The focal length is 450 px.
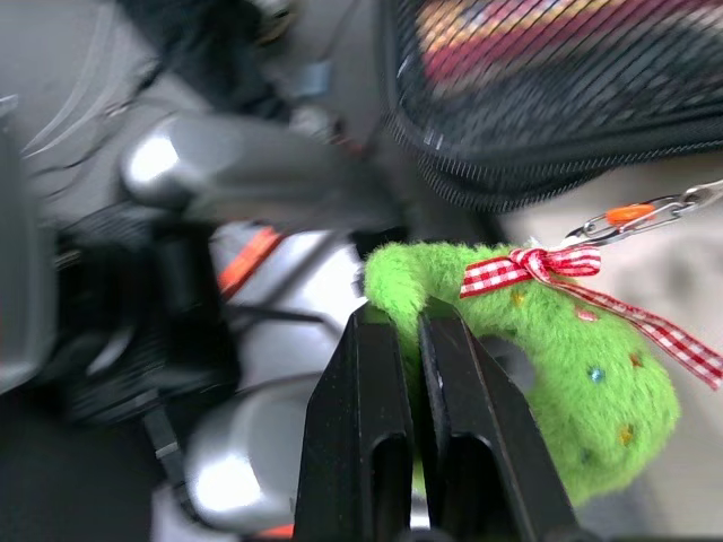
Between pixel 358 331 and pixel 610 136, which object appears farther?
pixel 610 136

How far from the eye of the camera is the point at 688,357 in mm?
100

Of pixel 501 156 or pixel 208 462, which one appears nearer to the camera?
pixel 501 156

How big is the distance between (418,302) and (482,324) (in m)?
0.026

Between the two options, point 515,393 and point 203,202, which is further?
point 203,202

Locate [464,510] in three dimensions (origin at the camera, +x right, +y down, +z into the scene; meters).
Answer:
(0.015, 0.035, 0.063)

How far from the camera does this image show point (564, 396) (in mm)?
99

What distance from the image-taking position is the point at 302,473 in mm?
61

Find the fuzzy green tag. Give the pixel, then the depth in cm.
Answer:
(565, 374), 10.1 cm

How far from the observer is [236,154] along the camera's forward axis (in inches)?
13.91

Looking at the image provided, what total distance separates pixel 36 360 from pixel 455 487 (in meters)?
0.150

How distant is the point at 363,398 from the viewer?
65 millimetres

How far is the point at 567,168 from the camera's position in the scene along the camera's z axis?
148 mm

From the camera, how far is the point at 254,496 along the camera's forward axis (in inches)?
9.92

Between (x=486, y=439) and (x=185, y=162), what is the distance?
31.5 centimetres

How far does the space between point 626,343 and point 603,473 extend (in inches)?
1.15

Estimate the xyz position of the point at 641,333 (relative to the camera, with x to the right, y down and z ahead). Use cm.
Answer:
(6.6, 1.5, 10.3)

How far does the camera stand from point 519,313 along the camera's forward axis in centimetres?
10.6
